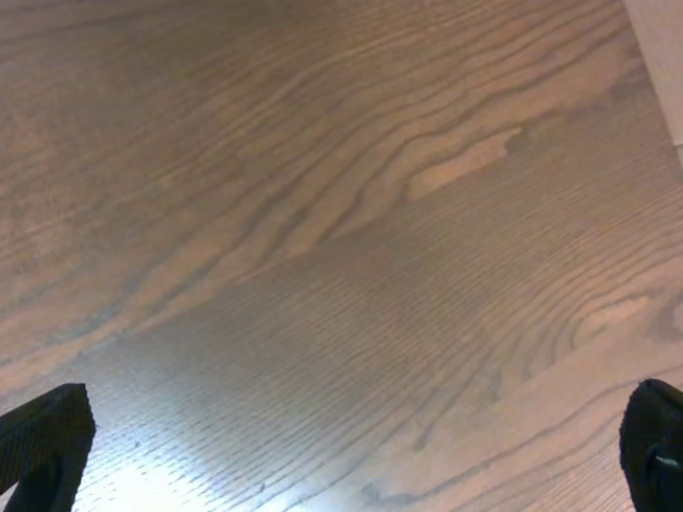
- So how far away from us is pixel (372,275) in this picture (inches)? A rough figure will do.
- 14 inches.
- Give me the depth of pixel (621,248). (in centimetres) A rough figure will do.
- 44 centimetres.
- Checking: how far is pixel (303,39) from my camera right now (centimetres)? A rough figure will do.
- 34 centimetres.
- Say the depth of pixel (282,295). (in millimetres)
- 330 millimetres.
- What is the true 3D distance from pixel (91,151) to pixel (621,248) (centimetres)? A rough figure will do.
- 44 centimetres.
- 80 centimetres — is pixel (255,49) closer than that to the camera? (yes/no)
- Yes.
